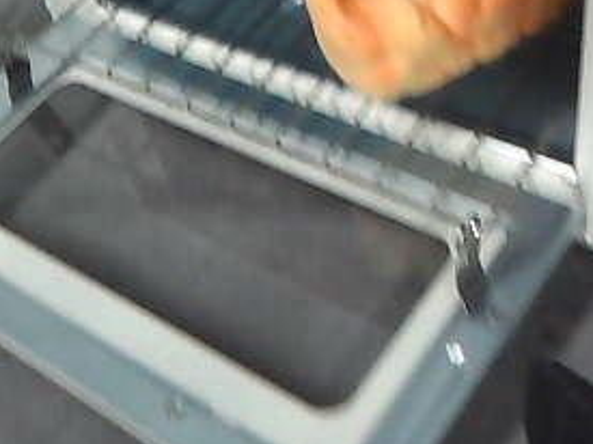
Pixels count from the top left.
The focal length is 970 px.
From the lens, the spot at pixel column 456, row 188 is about 420 mm away.
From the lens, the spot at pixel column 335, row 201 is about 460 mm away.
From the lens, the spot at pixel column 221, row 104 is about 474 mm away.
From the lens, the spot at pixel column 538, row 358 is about 398 mm away.
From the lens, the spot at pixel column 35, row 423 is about 416 mm away.
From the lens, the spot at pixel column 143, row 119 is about 514 mm away.
